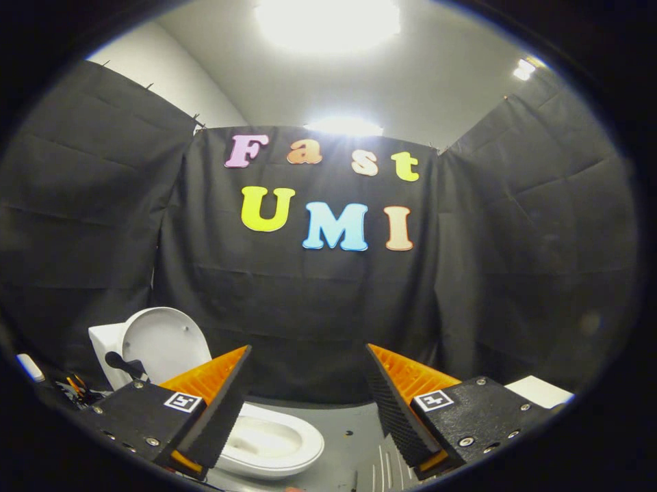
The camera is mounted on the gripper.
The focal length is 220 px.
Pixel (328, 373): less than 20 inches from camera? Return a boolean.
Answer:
False
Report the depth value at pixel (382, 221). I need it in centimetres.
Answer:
124.1 centimetres.
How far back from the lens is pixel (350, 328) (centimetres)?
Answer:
Roughly 108.1 centimetres.
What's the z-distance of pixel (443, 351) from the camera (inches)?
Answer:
The camera is 32.8 inches from pixel (443, 351).
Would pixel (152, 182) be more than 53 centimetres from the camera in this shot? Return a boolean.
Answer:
True
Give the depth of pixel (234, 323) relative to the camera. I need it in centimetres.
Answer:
It's about 105.7 centimetres away.
